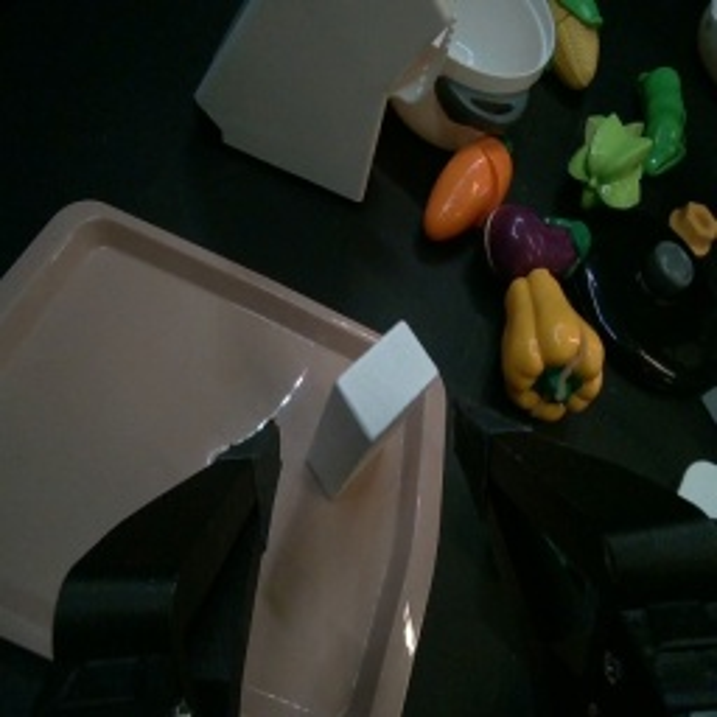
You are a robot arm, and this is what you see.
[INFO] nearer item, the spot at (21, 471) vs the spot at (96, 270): The spot at (21, 471).
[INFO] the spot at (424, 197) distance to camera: 307 millimeters.
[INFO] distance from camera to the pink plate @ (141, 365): 224 millimeters.
